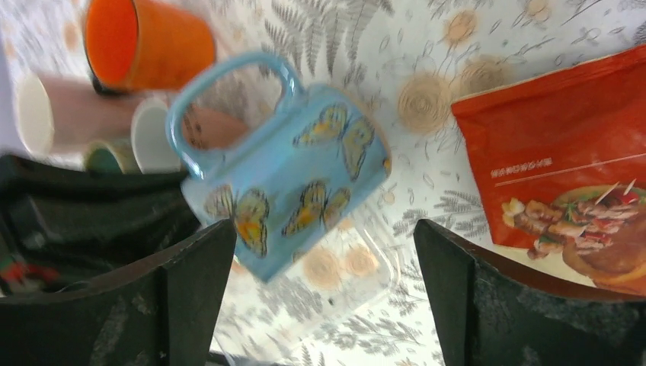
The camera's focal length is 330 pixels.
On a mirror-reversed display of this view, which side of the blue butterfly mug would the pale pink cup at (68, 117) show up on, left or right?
right
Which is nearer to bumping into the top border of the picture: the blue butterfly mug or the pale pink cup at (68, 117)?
the pale pink cup
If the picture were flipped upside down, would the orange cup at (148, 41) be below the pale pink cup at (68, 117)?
yes
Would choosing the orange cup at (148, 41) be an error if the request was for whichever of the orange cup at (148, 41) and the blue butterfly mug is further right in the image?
yes
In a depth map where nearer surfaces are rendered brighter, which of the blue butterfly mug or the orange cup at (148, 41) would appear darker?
the orange cup
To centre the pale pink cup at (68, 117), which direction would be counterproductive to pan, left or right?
right
